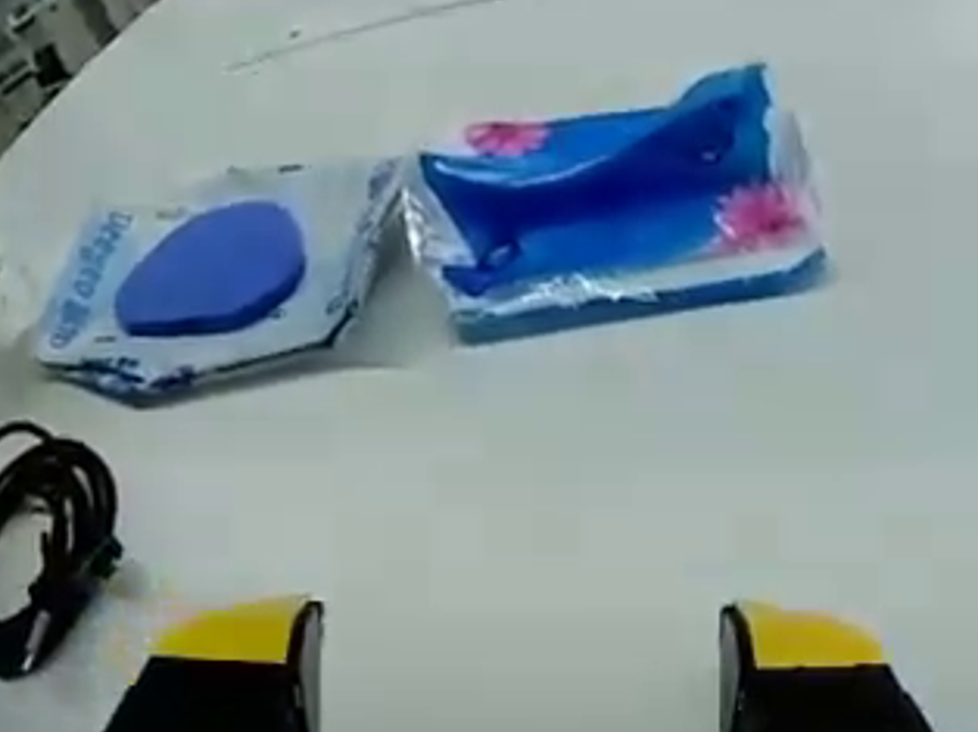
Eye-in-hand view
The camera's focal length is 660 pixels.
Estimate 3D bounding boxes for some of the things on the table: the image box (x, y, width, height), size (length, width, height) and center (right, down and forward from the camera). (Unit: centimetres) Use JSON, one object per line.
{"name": "blue tissue pack", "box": [405, 65, 420, 278], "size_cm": [14.0, 10.4, 3.9], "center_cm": [4.2, -6.8, 22.3]}

